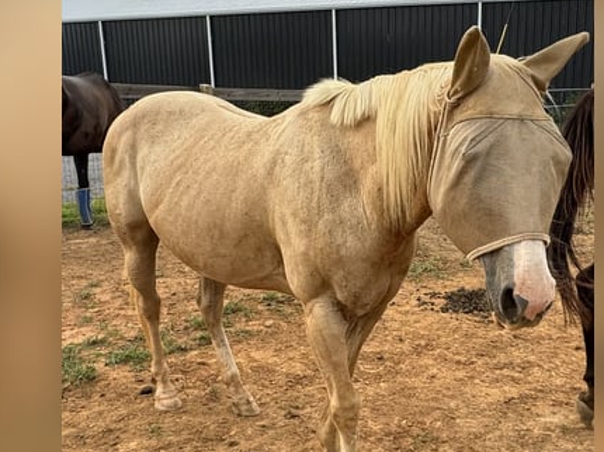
How far is the dark bay horse at <565, 247> from where the picture was taken?
The camera is 317 cm from the dark bay horse at <565, 247>.
What's the camera depth reading for the palomino horse at <343, 209>?
The camera is 244 cm from the palomino horse at <343, 209>.
If you measured straight from the palomino horse at <343, 209> to the dark bay horse at <565, 247> with a ruler, what would you get?
Estimated: 126 cm.
